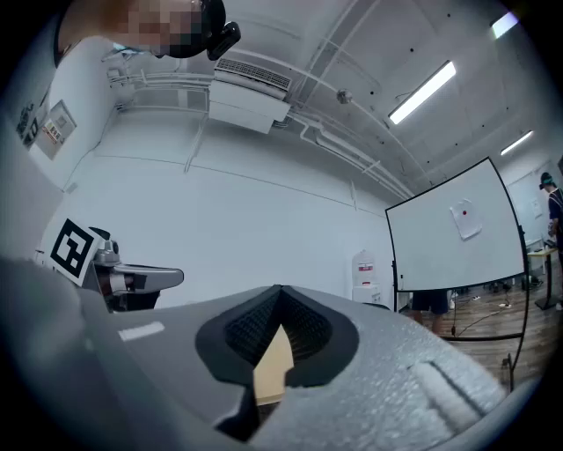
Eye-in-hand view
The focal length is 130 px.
From the lens, the spot at (179, 133) is about 1.3 m away.
The distance between the lens and the spot at (381, 127) is 1.9 m.
From where the picture was taken, the spot at (252, 236) is about 1.3 m away.
The camera's distance to the spot at (169, 197) comes out to 1.1 m.
